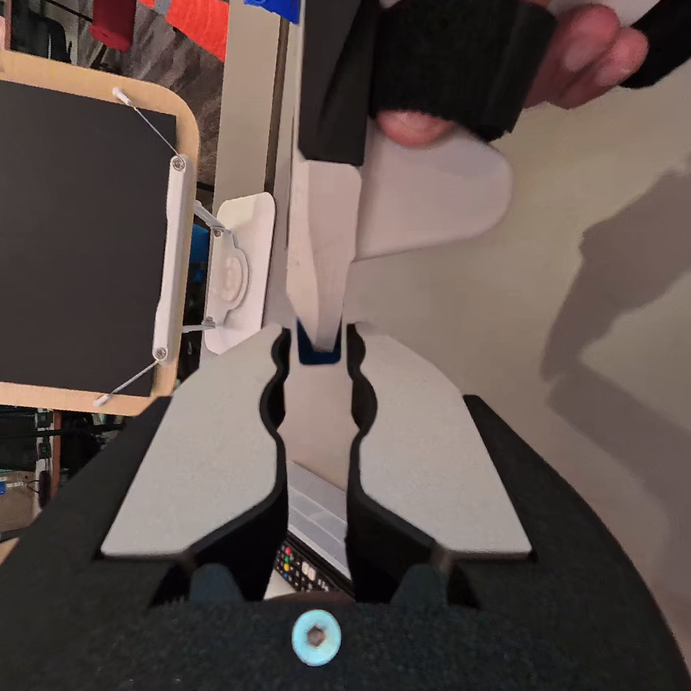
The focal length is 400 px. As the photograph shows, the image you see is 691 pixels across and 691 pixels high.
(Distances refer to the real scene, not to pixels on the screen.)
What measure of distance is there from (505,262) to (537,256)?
0.070ft

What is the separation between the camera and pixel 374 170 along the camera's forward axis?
0.102 m

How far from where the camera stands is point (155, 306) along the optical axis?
0.406 metres

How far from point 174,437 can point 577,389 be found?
24.3 cm

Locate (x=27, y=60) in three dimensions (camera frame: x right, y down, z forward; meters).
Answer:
(-0.299, -0.267, 0.367)

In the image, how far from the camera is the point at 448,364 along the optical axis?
1.031 feet

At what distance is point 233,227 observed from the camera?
57.4 centimetres

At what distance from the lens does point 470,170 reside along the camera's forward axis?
106 mm

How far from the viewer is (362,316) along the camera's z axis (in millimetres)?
385

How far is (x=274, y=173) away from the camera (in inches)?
20.08

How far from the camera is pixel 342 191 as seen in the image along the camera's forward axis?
0.313ft

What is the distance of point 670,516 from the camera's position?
215 mm

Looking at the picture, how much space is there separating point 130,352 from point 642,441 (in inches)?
16.83

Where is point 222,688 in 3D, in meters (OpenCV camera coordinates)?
(-0.014, 0.038, 0.043)

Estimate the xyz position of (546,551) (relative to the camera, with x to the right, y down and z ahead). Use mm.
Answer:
(31, 32, 63)
